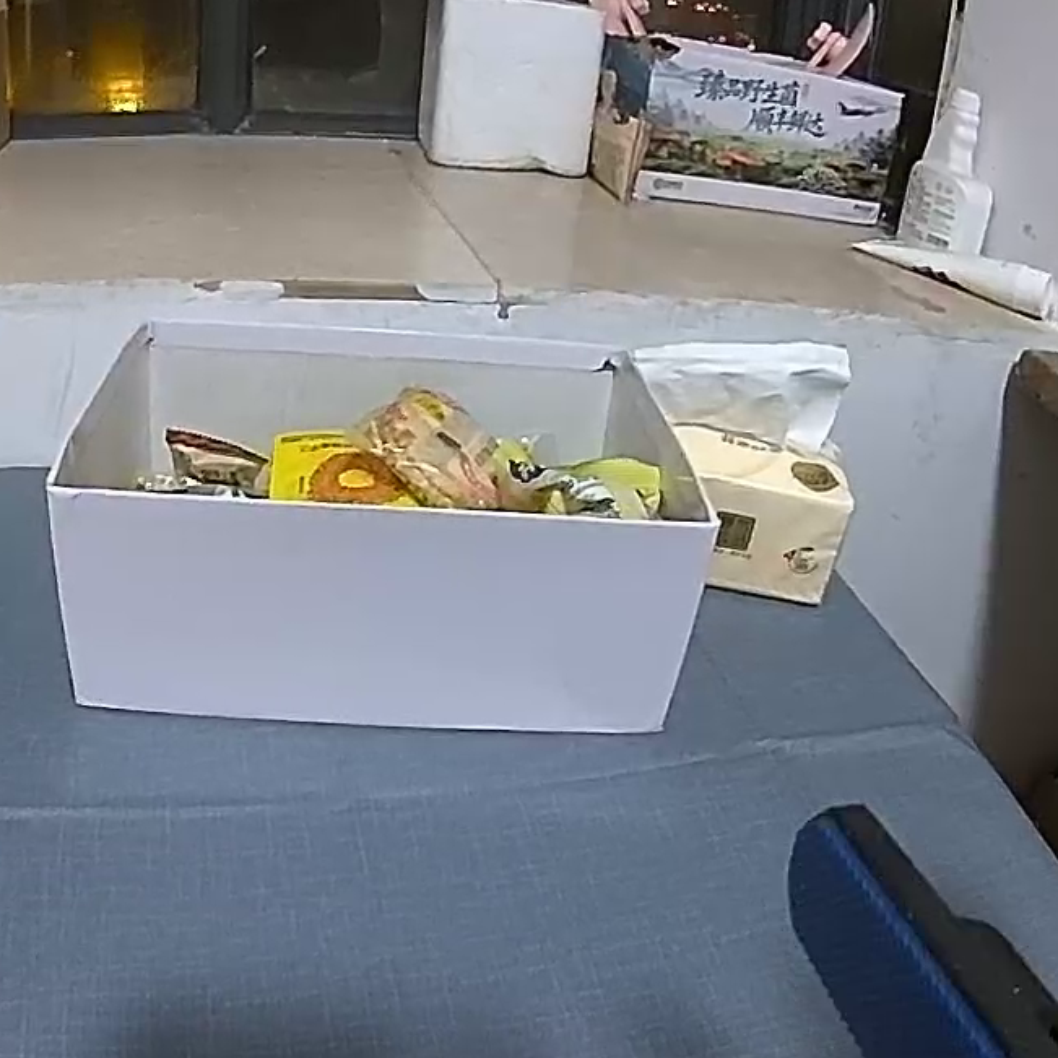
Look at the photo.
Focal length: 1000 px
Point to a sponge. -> I can't spot any sponge.
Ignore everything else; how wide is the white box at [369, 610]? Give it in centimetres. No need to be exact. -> 28 centimetres.
